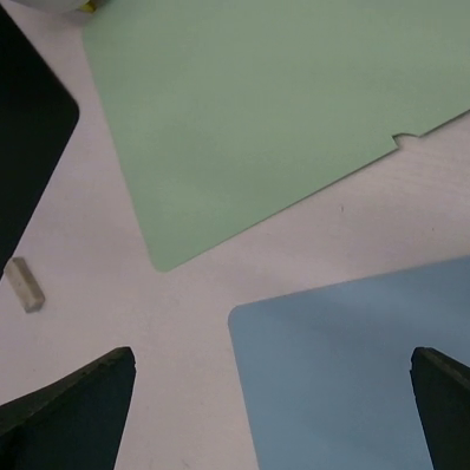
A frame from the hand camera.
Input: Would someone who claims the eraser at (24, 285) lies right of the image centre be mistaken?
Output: yes
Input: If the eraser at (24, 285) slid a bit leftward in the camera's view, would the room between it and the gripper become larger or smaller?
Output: larger
